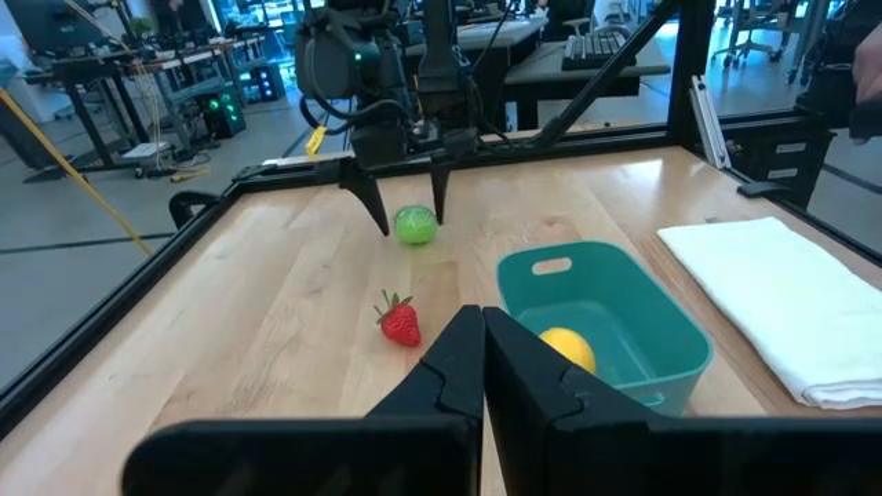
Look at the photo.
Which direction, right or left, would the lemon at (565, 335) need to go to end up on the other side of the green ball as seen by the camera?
left
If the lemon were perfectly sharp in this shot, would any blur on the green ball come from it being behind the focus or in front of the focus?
behind the focus
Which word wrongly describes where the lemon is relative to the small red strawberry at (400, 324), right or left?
left
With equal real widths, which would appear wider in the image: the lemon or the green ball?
the lemon
